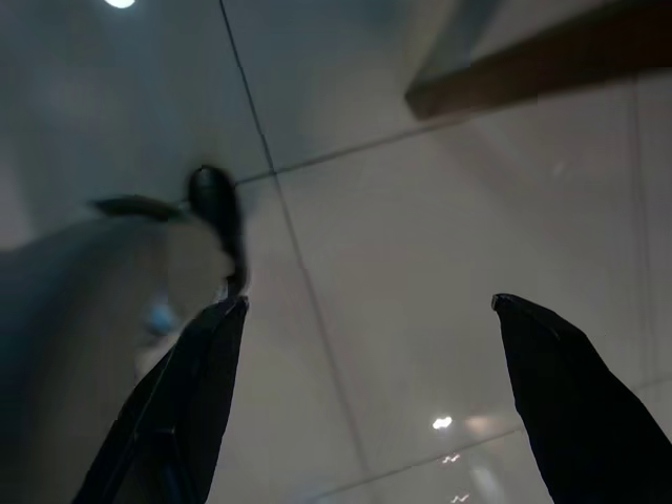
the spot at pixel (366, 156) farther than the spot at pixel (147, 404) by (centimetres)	58
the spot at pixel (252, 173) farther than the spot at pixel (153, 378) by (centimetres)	55
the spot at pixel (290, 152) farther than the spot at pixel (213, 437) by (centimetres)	55
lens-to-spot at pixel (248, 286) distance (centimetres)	65
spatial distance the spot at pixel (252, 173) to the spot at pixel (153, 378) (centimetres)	57
